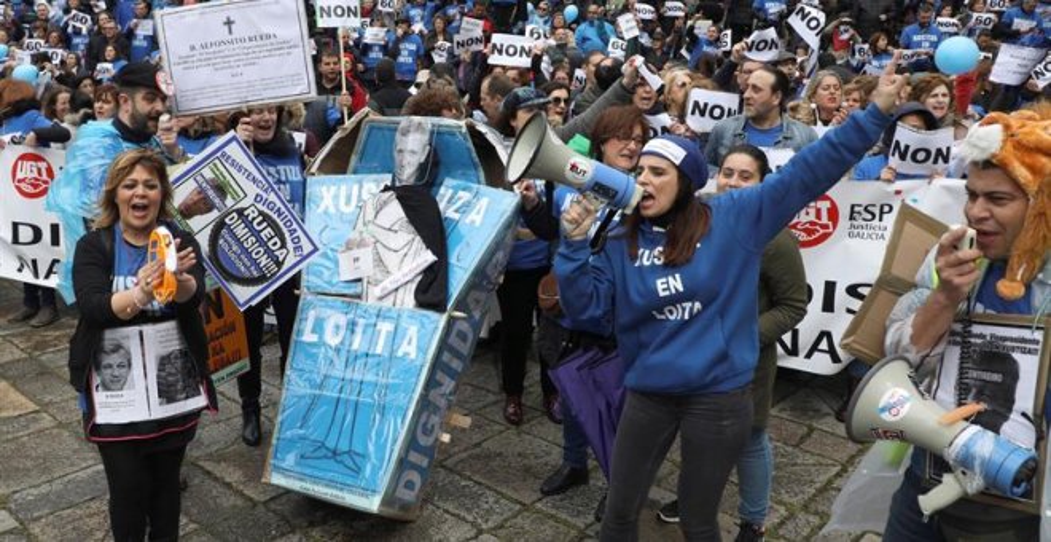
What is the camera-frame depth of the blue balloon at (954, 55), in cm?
650.8
